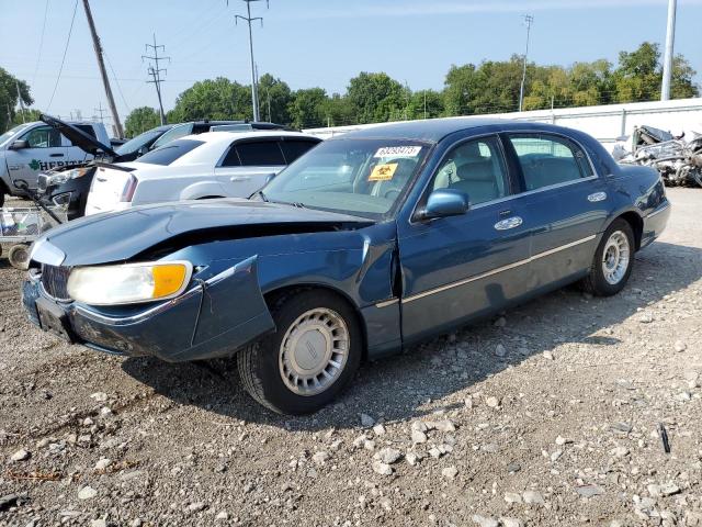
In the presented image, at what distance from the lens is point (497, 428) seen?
3.18 metres

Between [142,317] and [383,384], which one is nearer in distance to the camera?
[142,317]

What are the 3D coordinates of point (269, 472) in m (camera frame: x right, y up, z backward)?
(-0.40, -1.02, -2.81)

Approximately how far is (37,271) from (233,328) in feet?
4.86

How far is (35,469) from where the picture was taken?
9.31ft

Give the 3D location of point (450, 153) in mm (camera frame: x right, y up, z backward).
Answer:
(678, 753, -3938)

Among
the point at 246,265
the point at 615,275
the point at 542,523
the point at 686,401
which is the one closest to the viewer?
the point at 542,523

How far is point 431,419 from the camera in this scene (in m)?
3.28

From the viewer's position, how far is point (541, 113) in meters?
24.4

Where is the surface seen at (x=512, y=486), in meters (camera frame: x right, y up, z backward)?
(0.75, -1.04, -2.68)

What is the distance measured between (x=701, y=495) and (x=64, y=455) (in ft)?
10.0

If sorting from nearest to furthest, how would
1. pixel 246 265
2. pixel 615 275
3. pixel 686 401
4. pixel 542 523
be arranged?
pixel 542 523, pixel 246 265, pixel 686 401, pixel 615 275

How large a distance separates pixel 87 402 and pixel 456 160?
2.86 metres

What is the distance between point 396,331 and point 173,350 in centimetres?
136

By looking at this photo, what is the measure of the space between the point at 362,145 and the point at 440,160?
2.32ft

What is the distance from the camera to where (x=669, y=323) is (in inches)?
185

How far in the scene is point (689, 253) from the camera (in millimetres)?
6914

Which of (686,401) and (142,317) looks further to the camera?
(686,401)

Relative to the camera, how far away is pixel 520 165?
4371 millimetres

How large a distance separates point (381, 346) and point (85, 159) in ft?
39.7

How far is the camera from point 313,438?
3.10 meters

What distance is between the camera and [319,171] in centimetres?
436

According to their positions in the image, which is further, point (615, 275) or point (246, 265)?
point (615, 275)
